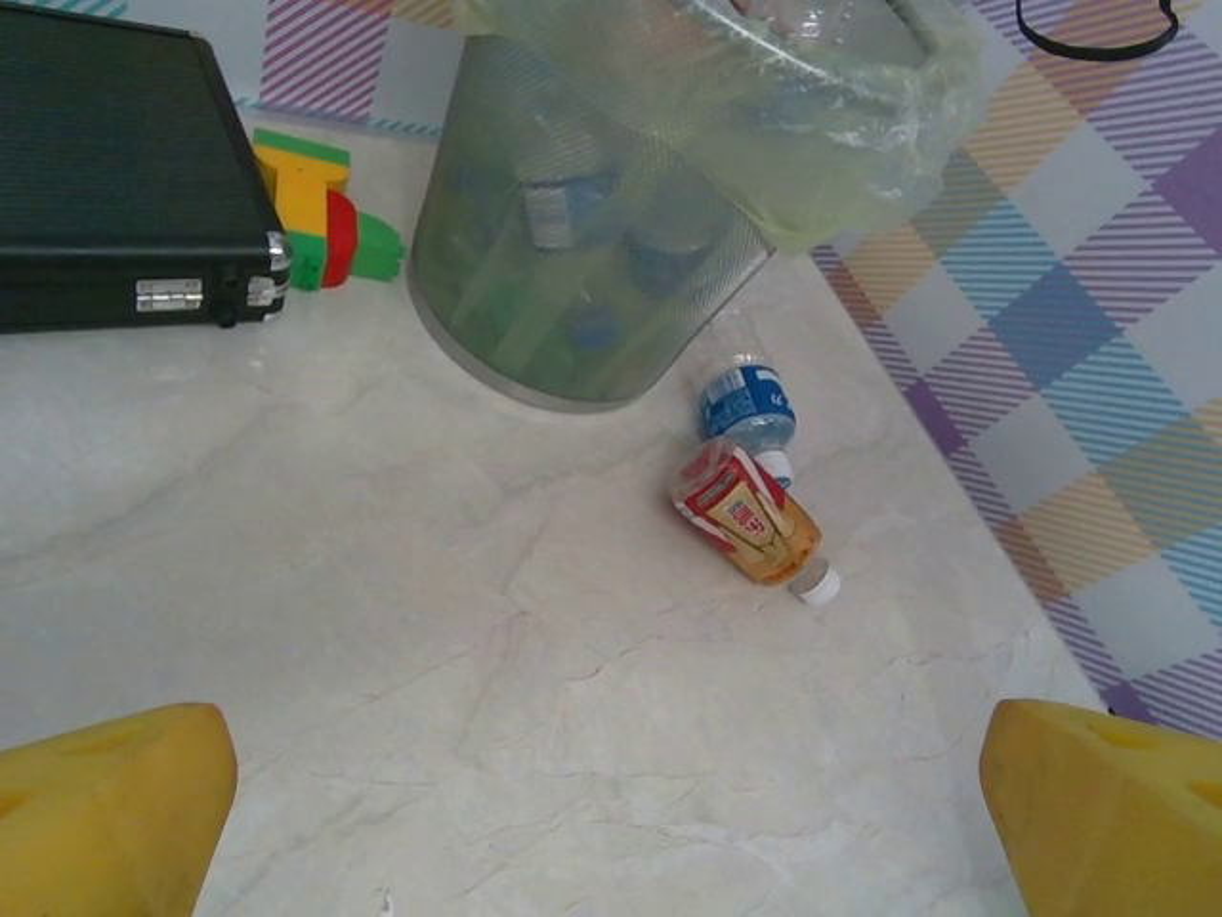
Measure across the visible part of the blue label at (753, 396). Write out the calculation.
True size ≈ 6.2 cm
Opposite edges: (701, 407), (783, 390)
Apparent size = sqrt((783 - 701)^2 + (407 - 390)^2) = 84 px
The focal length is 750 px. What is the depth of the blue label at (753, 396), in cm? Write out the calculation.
Distance = focal length * true size / apparent size = 750 * 6.2 / 84 = 55.4 cm
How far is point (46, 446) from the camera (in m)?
0.367
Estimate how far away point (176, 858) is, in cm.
8.2
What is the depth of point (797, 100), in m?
0.321
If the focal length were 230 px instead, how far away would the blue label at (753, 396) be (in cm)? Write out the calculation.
Distance = focal length * true size / apparent size = 230 * 6.2 / 84 = 17.0 cm
